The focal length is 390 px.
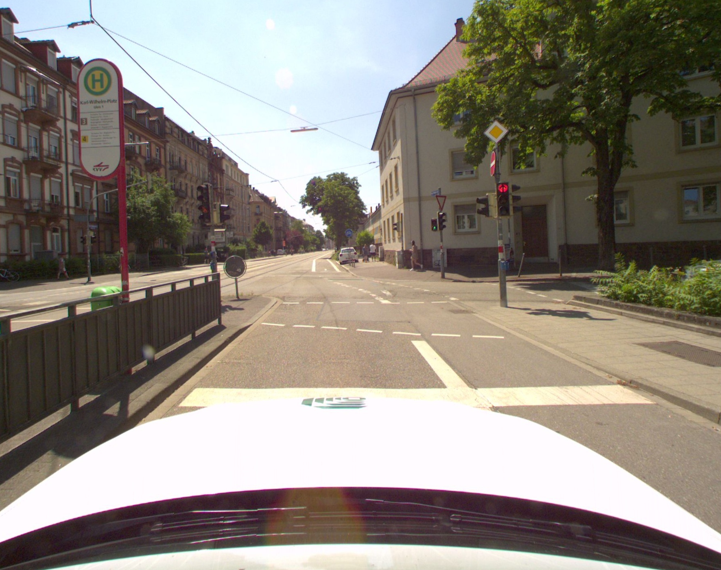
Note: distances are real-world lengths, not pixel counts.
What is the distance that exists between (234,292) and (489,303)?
8578 mm

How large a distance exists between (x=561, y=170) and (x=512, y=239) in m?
4.06

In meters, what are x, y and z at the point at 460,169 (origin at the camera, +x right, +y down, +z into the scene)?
(5.54, -6.42, 22.27)

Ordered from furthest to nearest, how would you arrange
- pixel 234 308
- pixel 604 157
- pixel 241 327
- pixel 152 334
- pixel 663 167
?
1. pixel 663 167
2. pixel 604 157
3. pixel 234 308
4. pixel 241 327
5. pixel 152 334

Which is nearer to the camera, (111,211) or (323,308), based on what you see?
(323,308)

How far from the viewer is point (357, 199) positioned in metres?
63.8

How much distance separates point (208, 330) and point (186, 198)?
51.1 metres

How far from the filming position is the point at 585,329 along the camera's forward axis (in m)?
7.30

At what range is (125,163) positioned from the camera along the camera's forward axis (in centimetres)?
421

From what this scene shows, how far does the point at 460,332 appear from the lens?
730cm

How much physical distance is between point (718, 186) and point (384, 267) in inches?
651

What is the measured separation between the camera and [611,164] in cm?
1651

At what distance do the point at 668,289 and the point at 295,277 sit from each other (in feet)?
52.9

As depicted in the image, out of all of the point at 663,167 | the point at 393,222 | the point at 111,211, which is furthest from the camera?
the point at 111,211

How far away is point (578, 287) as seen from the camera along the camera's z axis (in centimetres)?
1296

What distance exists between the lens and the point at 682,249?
18378mm

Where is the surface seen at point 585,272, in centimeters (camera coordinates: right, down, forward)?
(901, -56, 1688)

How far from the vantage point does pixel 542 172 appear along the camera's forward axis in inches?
813

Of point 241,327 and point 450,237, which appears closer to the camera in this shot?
point 241,327

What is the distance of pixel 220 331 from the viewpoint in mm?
6839

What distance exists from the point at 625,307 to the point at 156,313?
28.3 feet

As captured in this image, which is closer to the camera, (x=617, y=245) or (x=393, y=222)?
(x=617, y=245)

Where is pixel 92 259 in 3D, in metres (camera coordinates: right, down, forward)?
(-20.39, -1.85, 28.23)
